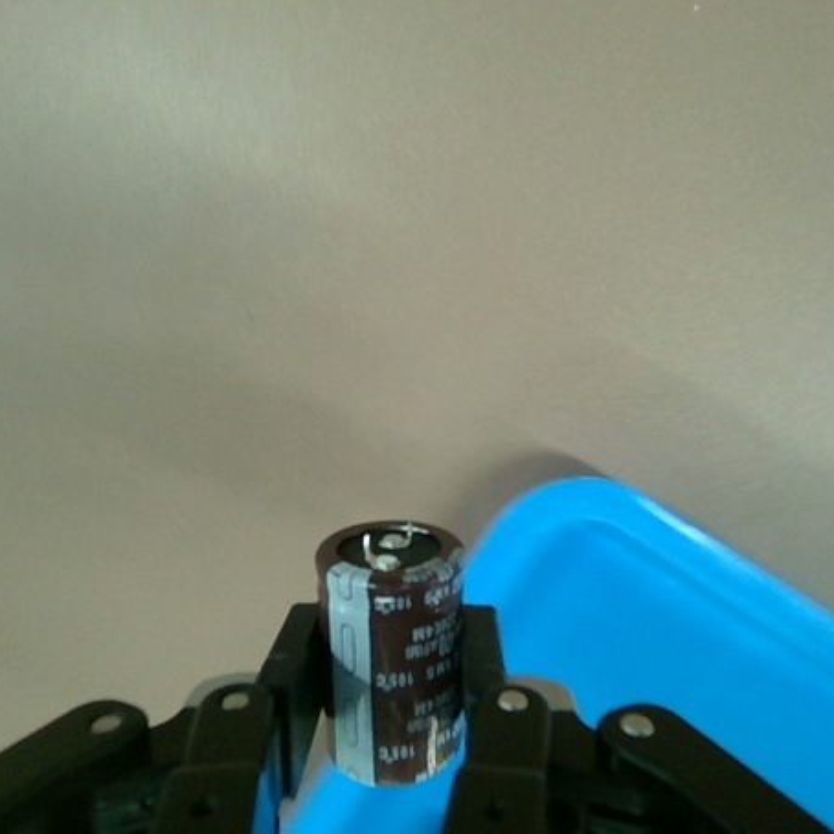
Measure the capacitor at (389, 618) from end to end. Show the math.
True span ≈ 5.1 cm
Opposite edges: (389, 522), (391, 783)
Span in the image = √((391 - 389)² + (783 - 522)²) = 261 px
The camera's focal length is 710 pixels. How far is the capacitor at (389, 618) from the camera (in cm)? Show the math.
Distance from the camera = focal length × true span / span in the image = 710 × 5.1 / 261 = 13.9 cm
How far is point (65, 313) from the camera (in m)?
0.285
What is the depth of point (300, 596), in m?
0.289
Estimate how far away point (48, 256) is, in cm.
28.3
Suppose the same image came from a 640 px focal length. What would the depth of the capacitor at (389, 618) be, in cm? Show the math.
Distance from the camera = focal length × true span / span in the image = 640 × 5.1 / 261 = 12.5 cm
